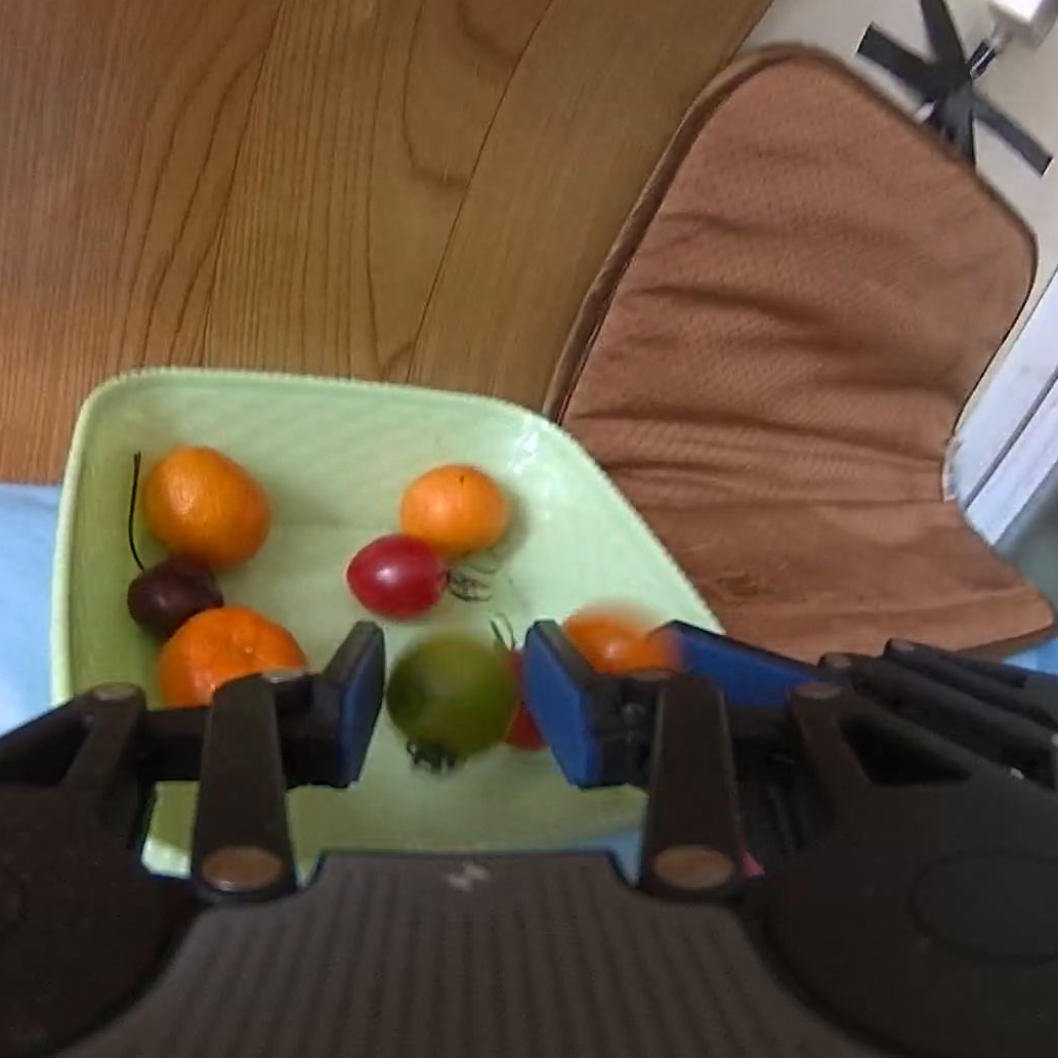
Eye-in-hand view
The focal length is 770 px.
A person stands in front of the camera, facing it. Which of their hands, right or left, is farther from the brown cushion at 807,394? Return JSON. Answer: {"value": "right"}
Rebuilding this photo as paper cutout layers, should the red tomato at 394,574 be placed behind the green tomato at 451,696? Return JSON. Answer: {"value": "yes"}
